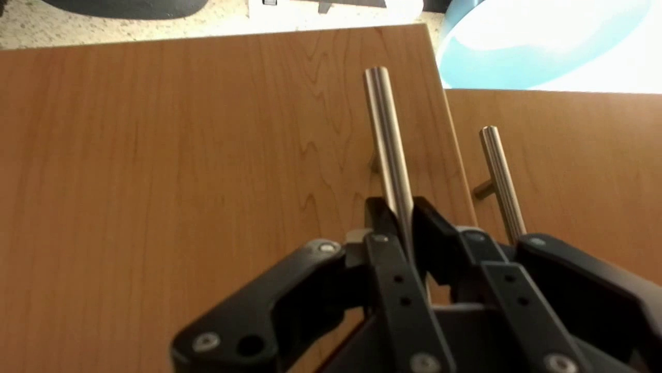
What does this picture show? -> It shows a black gripper at the metal bar handle of a wood-grained cabinet, with another handled panel beside it.
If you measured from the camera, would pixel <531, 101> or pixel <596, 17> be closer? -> pixel <531, 101>
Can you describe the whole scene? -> A black robotic gripper is closed around or right at a brushed metal bar handle on a wooden cabinet door. A second wooden panel with a similar metal handle is to the right. Along the top edge there is a speckled countertop with a few partly visible items, including a light blue object at the upper right.
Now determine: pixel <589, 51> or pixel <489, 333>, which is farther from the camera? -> pixel <589, 51>
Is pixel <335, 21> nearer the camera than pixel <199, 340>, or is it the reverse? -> pixel <199, 340>
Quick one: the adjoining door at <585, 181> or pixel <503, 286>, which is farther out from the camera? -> the adjoining door at <585, 181>
